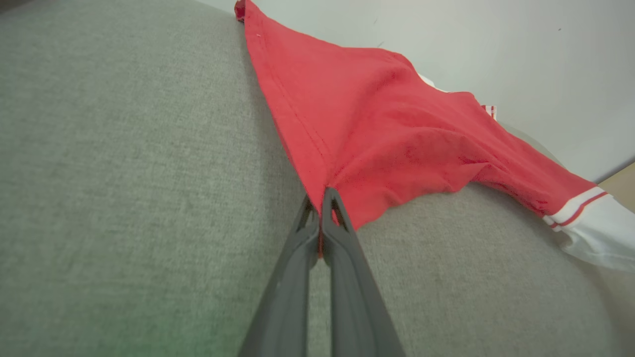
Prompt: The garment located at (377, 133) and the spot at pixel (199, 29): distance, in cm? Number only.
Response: 18.0

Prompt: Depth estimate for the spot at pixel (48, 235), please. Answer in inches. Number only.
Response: 3.2

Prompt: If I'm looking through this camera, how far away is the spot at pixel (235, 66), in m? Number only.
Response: 0.190

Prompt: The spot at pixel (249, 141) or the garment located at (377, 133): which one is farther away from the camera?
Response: garment located at (377, 133)

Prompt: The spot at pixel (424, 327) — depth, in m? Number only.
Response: 0.118

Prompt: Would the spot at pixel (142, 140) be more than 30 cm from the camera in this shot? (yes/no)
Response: no

